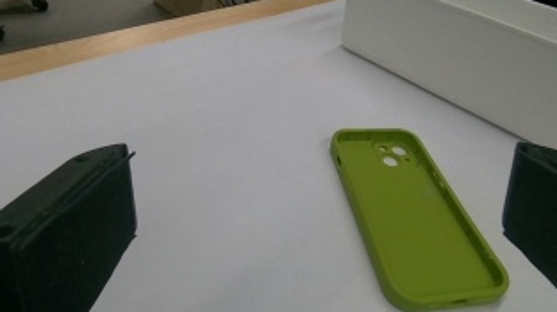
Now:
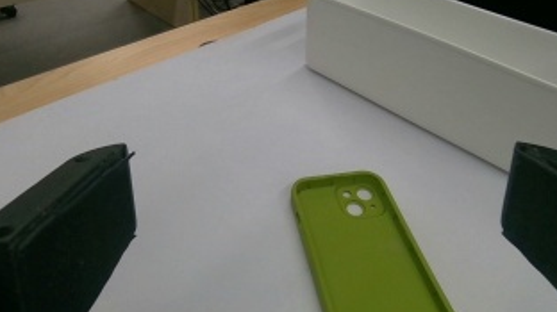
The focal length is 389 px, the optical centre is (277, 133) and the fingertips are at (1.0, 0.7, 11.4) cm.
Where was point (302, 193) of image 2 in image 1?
[342, 143]
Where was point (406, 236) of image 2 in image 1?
[439, 184]
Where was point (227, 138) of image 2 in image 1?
[267, 96]
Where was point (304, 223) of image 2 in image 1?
[344, 167]
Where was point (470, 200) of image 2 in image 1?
[495, 165]
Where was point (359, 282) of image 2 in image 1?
[397, 217]
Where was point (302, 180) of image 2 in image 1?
[343, 131]
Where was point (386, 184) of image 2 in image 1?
[420, 140]
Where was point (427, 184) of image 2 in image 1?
[457, 147]
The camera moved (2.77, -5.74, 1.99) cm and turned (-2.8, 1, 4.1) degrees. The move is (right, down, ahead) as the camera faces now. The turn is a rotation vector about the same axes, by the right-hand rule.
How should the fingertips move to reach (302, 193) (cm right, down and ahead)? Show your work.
In image 1: (342, 143)
Lens distortion: small
Without the rotation = (342, 143) rotated by (2.8, -1, -4.1) degrees = (335, 120)
Shift in y = 120 - 193 = -73 px
Pixels from centre = 120 - 133 = -13 px
Depth = (focal length * move down - pixels from centre * move ahead) / shift = (389 * (-5.74) - (-13) * 1.99) / (-73) = (-2232.86 - (-25.87)) / (-73) = -2206.99 / (-73) = 30.2 cm
Right of the camera = (x - centre x) * depth / focal length = (302 - 277) * 30.2 / 389 = 1.9 cm
Down from the camera = (y - centre y) * depth / focal length = (193 - 133) * 30.2 / 389 = 4.7 cm
From the fingertips = (right, down, depth) - fingertips = (1.9, 4.7, 30.2) - (1.0, 0.7, 11.4) = (0.9, 4.0, 18.8) cm
If I closed now, would that point be between the fingertips? no
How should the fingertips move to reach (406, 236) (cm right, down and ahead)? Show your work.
In image 1: (439, 184)
Lens distortion: small
Without the rotation = (439, 184) rotated by (2.8, -1, -4.1) degrees = (433, 153)
Shift in y = 153 - 236 = -83 px
Pixels from centre = 153 - 133 = 20 px
Depth = (focal length * move down - pixels from centre * move ahead) / shift = (389 * (-5.74) - 20 * 1.99) / (-83) = (-2232.86 - 39.8) / (-83) = -2272.66 / (-83) = 27.4 cm
Right of the camera = (x - centre x) * depth / focal length = (406 - 277) * 27.4 / 389 = 9.1 cm
Down from the camera = (y - centre y) * depth / focal length = (236 - 133) * 27.4 / 389 = 7.3 cm
From the fingertips = (right, down, depth) - fingertips = (9.1, 7.3, 27.4) - (1.0, 0.7, 11.4) = (8.1, 6.6, 16.0) cm
If I closed now, would that point be between the fingertips? no
